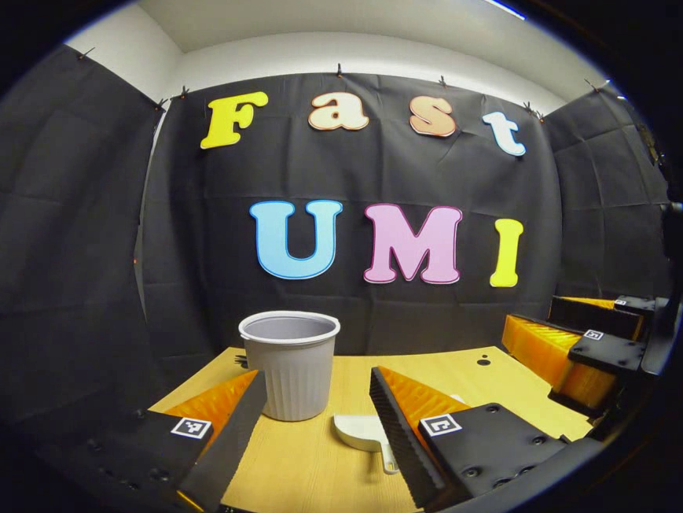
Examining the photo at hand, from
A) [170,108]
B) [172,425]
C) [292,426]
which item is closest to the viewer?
[172,425]

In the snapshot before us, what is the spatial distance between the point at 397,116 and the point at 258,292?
1005 millimetres

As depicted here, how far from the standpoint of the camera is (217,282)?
0.849m

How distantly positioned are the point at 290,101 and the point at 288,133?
220mm

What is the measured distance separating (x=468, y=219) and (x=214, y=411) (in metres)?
0.995

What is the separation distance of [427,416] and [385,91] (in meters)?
1.302

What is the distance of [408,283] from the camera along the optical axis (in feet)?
2.873

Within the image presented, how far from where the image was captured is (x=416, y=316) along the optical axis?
87.6 cm

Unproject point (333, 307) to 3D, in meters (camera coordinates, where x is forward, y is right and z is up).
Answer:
(0.870, -0.026, -0.203)

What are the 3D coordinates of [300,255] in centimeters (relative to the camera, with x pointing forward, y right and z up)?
(86.1, -14.1, 0.5)

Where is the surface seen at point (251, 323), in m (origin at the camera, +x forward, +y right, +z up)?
(0.525, -0.201, -0.173)

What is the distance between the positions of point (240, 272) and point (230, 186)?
0.373 meters

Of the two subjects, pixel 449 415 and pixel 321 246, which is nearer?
pixel 449 415

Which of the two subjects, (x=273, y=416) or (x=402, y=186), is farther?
(x=402, y=186)

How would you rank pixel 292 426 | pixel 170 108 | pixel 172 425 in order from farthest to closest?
pixel 170 108 > pixel 292 426 > pixel 172 425

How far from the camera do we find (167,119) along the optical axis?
2.617ft

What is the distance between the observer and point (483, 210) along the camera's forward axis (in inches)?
34.47

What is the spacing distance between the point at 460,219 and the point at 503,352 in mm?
640

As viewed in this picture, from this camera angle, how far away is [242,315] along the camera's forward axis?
85.8 centimetres

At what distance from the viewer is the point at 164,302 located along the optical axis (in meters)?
0.770

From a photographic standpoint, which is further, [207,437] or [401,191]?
[401,191]

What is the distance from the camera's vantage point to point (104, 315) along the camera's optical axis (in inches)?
21.15

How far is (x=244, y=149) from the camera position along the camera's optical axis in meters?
0.863
